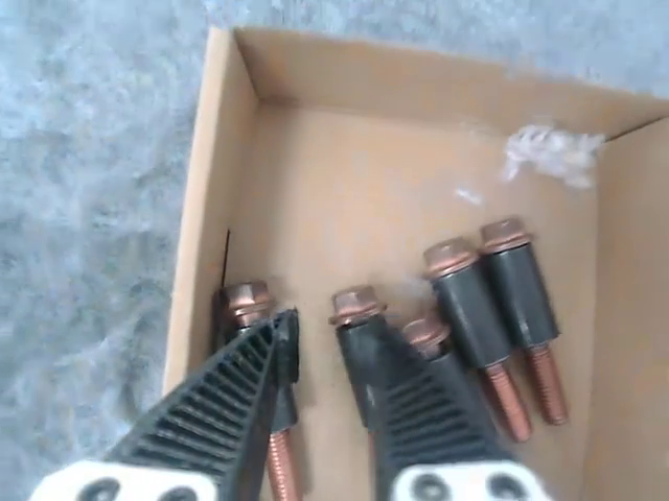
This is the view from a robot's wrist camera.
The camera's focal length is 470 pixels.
camera depth of the point at (455, 312)	18.3 cm.
greater camera distance (the point at (428, 440), the point at (392, 271))	The point at (392, 271).
the point at (518, 195) depth value	20.8 cm.
camera depth of the point at (629, 359)	19.3 cm.
distance from the point at (353, 21) to the point at (392, 271)	10.9 cm.
the point at (491, 337) camera depth	18.1 cm.
